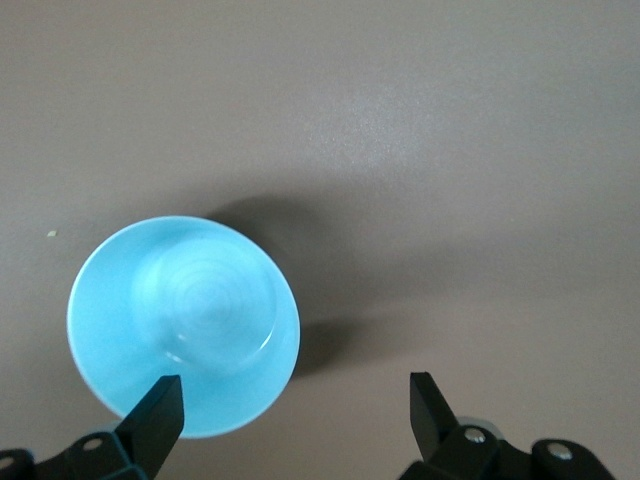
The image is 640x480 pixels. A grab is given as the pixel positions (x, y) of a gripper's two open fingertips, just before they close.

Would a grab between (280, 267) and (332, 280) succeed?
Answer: No

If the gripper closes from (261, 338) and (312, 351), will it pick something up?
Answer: Yes

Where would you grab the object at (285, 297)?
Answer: [[104, 232], [152, 273]]

